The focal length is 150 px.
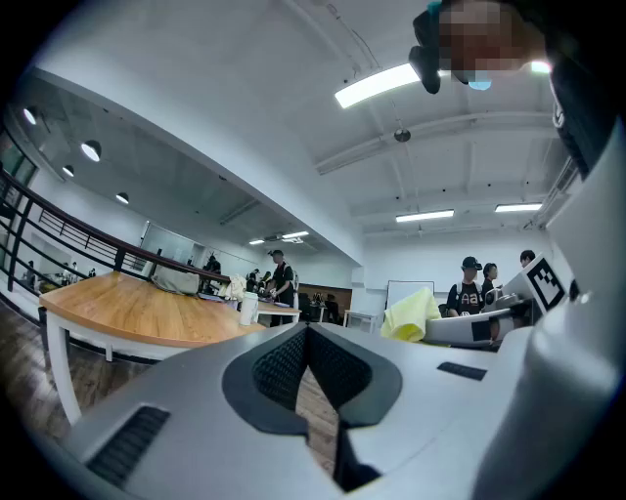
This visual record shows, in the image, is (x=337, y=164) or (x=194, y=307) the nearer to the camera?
(x=194, y=307)

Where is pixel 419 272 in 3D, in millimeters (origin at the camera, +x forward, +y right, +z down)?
(3455, 2946, 604)

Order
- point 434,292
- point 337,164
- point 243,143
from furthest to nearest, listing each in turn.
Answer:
1. point 434,292
2. point 337,164
3. point 243,143

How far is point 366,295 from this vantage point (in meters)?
4.201

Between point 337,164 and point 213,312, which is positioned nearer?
point 213,312

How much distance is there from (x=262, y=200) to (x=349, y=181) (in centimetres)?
203.1

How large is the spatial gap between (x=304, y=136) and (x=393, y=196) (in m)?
2.397

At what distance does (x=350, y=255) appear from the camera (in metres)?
3.780

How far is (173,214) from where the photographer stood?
4240 mm

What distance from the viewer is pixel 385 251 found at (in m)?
4.200

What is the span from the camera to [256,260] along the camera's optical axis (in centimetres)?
663.5

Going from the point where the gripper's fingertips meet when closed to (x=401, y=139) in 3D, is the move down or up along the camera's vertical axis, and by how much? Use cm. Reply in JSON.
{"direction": "up", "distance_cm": 140.1}

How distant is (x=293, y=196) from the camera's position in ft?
7.590

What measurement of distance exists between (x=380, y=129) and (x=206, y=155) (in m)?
2.535

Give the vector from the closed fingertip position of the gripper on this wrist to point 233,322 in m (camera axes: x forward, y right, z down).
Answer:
(0.619, -0.439, 0.353)

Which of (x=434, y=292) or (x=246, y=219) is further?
(x=246, y=219)

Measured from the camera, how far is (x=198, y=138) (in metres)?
1.164

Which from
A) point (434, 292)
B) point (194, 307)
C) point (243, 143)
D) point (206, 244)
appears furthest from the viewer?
point (206, 244)

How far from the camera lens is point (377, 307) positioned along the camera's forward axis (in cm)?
389.1

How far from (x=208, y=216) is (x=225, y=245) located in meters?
1.422

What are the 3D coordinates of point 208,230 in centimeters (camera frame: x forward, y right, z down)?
(535.4, -415.0, -81.3)

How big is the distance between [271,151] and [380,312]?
14.884 ft

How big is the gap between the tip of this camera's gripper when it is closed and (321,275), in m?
5.234

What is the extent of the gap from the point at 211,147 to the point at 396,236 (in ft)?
15.653

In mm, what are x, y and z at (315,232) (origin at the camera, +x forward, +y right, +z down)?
(2771, 99, -337)

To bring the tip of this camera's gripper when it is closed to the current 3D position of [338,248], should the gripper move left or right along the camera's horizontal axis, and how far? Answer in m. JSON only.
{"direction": "right", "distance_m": 0.647}

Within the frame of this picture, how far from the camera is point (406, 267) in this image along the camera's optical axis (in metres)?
3.718
